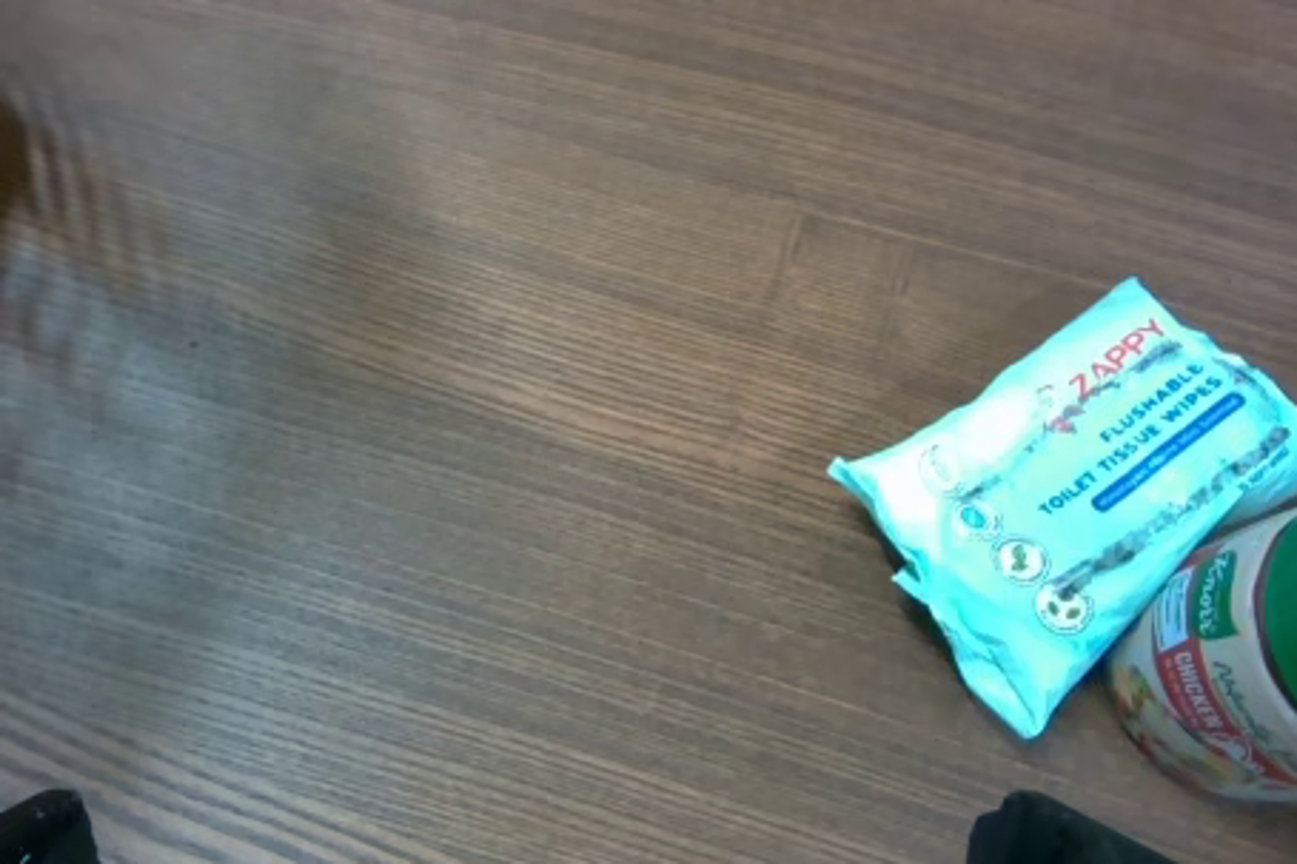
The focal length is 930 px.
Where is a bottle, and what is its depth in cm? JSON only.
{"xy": [1284, 665], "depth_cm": 19.0}
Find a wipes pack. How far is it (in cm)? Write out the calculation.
Position in the image: (1133, 440)
Endpoints: (928, 605), (1225, 352)
Span in the image = sqrt((1225 - 928)^2 + (605 - 352)^2) = 390 px
True span ≈ 10.7 cm
Depth = focal length * true span / span in the image = 930 * 10.7 / 390 = 25.5 cm
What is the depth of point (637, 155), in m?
0.309
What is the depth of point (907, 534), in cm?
24.4
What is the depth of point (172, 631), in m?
0.258
